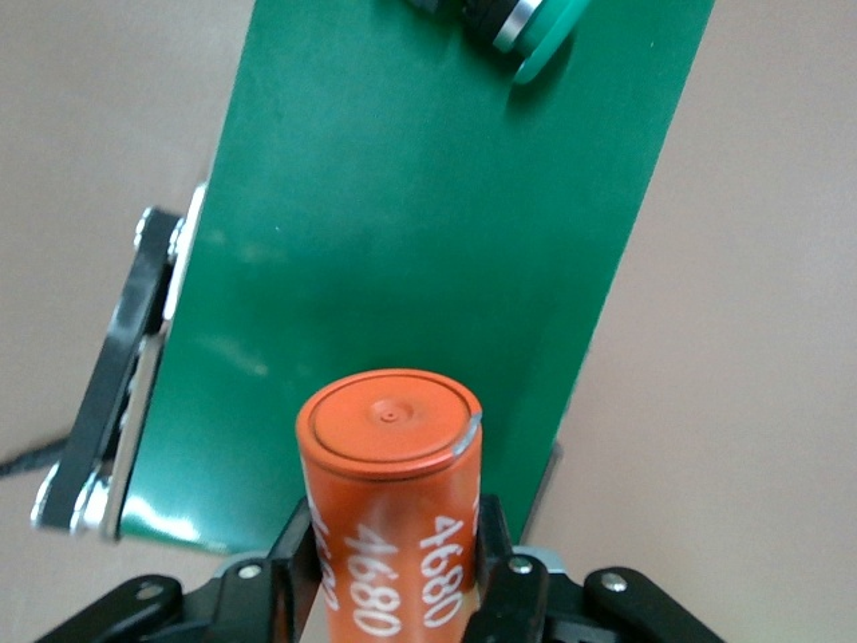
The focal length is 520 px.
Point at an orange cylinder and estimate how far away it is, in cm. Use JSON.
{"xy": [393, 516], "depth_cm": 11.5}
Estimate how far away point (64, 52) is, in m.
0.217
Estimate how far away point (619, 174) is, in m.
0.191
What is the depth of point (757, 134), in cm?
27.3
